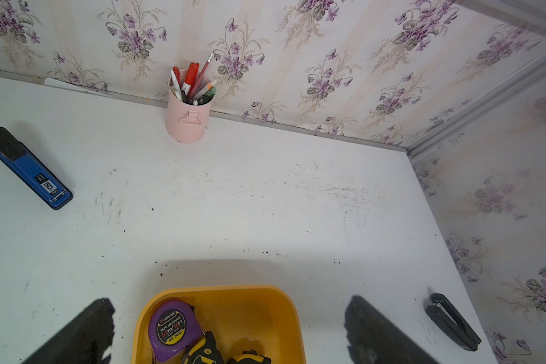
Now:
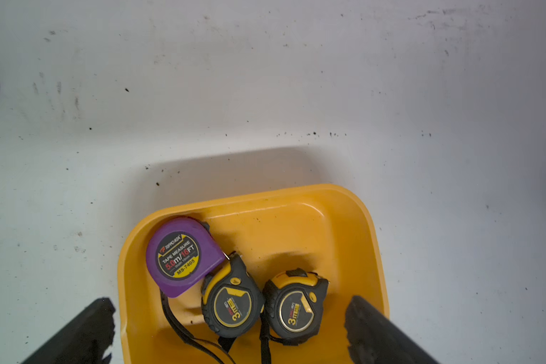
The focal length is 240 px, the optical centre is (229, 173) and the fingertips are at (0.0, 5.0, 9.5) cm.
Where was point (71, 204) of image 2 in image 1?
[99, 282]
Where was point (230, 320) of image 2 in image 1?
out of view
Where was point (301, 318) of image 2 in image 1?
out of view
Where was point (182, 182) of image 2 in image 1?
[178, 275]
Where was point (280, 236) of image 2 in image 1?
[240, 324]
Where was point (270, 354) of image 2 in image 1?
out of view
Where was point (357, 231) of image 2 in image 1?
[290, 325]
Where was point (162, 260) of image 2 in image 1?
[160, 328]
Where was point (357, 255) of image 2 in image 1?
[290, 341]
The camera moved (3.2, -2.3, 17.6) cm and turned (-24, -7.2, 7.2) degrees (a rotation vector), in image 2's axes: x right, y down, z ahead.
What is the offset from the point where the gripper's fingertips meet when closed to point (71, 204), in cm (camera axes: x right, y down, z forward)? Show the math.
Same point in image 1: (99, 282)
Lens distortion: small
With the camera's turn undone = (99, 282) rotated by (24, 7.2, -7.2) degrees = (153, 183)
Disparity in x = 153 - 71 = 82 px
Pixels from centre = 153 - 229 = -76 px
Depth = (focal length * move right - pixels from centre * move ahead) / disparity = (240 * 3.2 - (-76) * 17.6) / 82 = (768 - (-1337.6)) / 82 = 2105.6 / 82 = 25.7 cm
Right of the camera ~ -16.9 cm
Down from the camera ~ 3.1 cm
From the fingertips = (right, down, depth) - fingertips = (-16.9, 3.1, 25.7) - (0.0, 5.0, 9.5) = (-16.9, -1.9, 16.2) cm
Between the fingers? no
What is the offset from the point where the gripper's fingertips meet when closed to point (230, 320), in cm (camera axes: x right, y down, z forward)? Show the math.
Same point in image 1: out of view, so can't triangulate
Depth by eye ~ 23.8 cm
Right of the camera ~ 0.1 cm
Down from the camera ~ 13.7 cm
From the fingertips = (right, down, depth) - fingertips = (0.1, 13.7, 23.8) - (0.0, 5.0, 9.5) = (0.1, 8.7, 14.3) cm
Between the fingers? no
